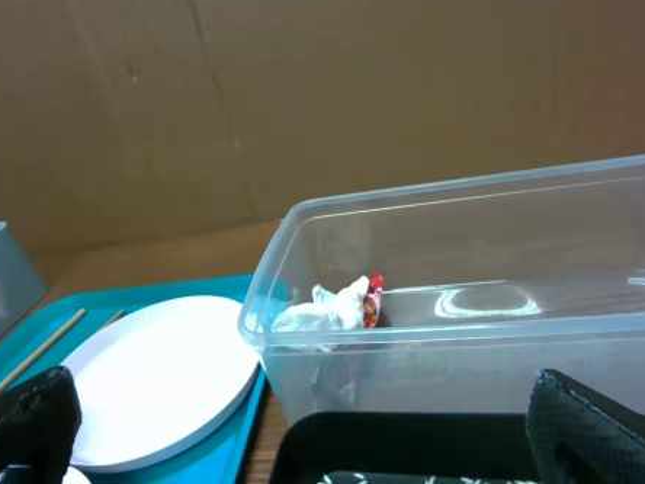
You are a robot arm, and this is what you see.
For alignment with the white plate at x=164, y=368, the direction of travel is left.
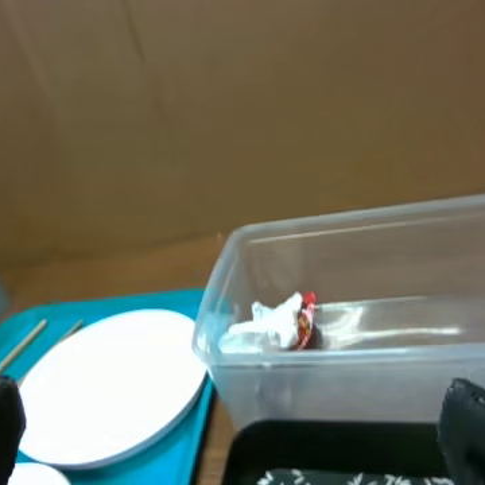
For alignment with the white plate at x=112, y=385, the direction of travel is left.
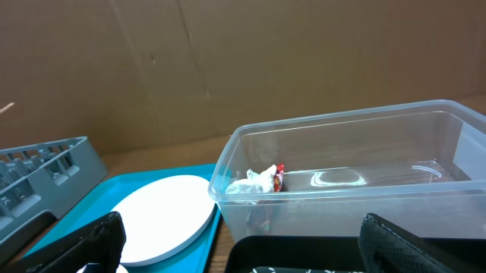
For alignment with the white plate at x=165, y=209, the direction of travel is left.
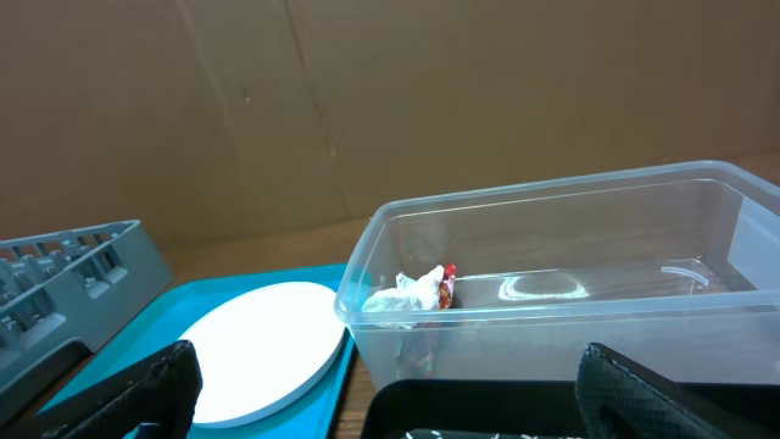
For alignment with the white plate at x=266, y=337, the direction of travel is left.
